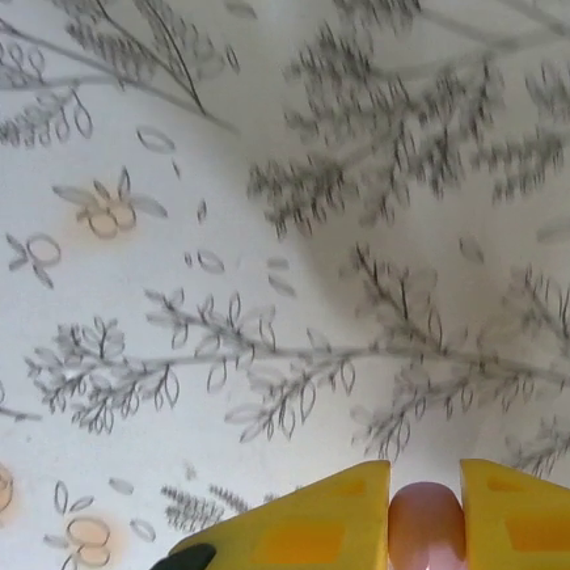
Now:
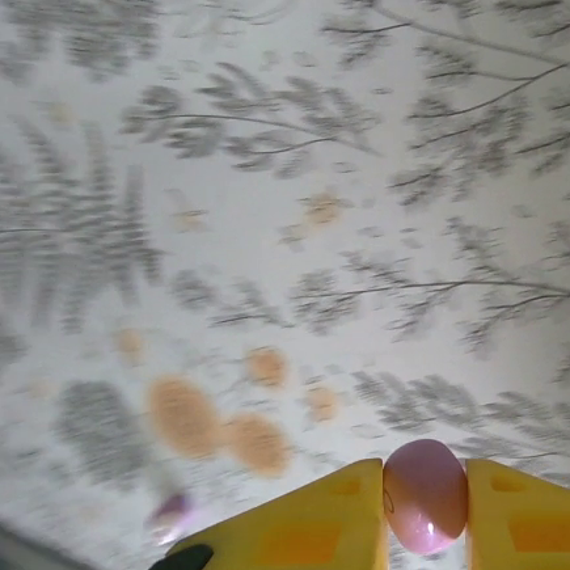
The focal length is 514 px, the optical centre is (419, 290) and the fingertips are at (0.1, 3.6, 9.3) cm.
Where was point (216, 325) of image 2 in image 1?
out of view
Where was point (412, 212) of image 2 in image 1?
[287, 235]
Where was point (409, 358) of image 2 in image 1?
[266, 467]
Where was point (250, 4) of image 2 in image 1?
out of view
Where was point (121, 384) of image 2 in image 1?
out of view
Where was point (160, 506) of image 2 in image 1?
out of view
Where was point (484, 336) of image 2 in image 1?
[394, 432]
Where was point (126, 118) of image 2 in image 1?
out of view
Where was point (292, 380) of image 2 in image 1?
[35, 507]
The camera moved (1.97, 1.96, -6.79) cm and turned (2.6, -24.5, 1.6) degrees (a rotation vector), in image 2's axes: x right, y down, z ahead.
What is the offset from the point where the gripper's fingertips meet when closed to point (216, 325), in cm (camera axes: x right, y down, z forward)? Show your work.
In image 1: out of view, so can't triangulate
Depth ≈ 20.8 cm
Right of the camera = (x − centre x) × depth / focal length = (216 − 419) × 20.8 / 514 = -8.2 cm
Down from the camera = (y − centre y) × depth / focal length = (325 − 290) × 20.8 / 514 = 1.4 cm
Offset = (right, down, depth) − fingertips = (-8.2, 1.4, 20.8) − (0.1, 3.6, 9.3) = (-8.3, -2.2, 11.5) cm
Would the fingertips close on that exact spot? no
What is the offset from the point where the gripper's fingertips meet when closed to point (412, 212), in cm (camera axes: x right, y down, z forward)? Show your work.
In image 1: (287, 235)
Lens distortion: small
Corrected for the turn = (287, 235) rotated by (-2.6, 24.5, -1.6) degrees = (509, 260)
Disparity in x = 509 − 412 = 97 px
Pixels from centre = 509 − 419 = 90 px
Depth = (focal length × move right − pixels from centre × move ahead) / disparity = (514 × 1.97 − 90 × (-6.79)) / 97 = (1012.58 − (-611.1)) / 97 = 1623.68 / 97 = 16.7 cm
Right of the camera = (x − centre x) × depth / focal length = (412 − 419) × 16.7 / 514 = -0.2 cm
Down from the camera = (y − centre y) × depth / focal length = (212 − 290) × 16.7 / 514 = -2.5 cm
Offset = (right, down, depth) − fingertips = (-0.2, -2.5, 16.7) − (0.1, 3.6, 9.3) = (-0.3, -6.1, 7.4) cm
Would the fingertips close on that exact spot? no
